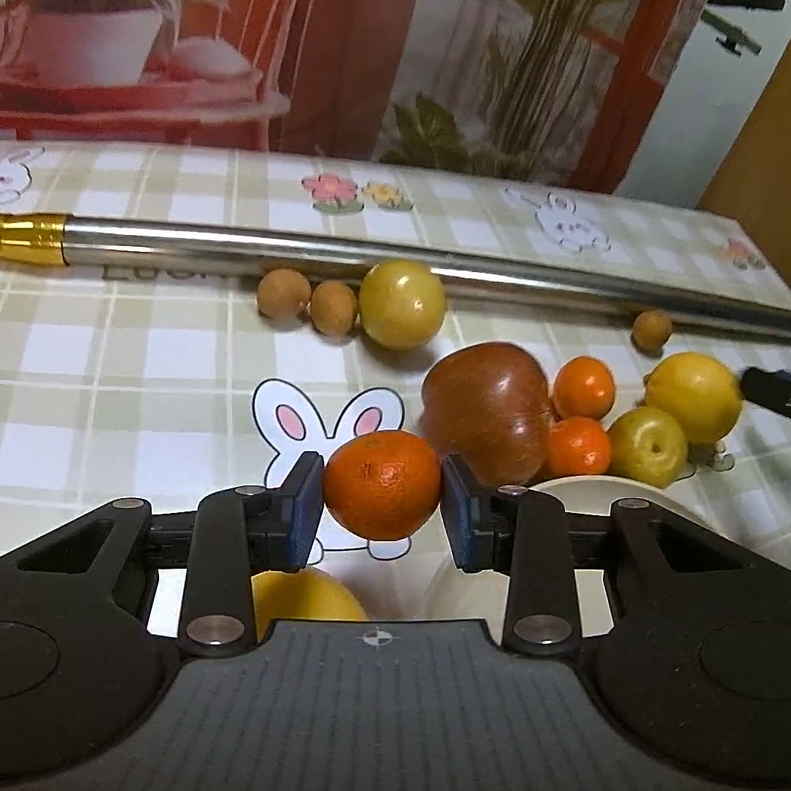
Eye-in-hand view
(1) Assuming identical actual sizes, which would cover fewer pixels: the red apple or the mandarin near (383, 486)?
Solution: the red apple
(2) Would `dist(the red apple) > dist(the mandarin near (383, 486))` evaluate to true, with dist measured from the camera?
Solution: yes
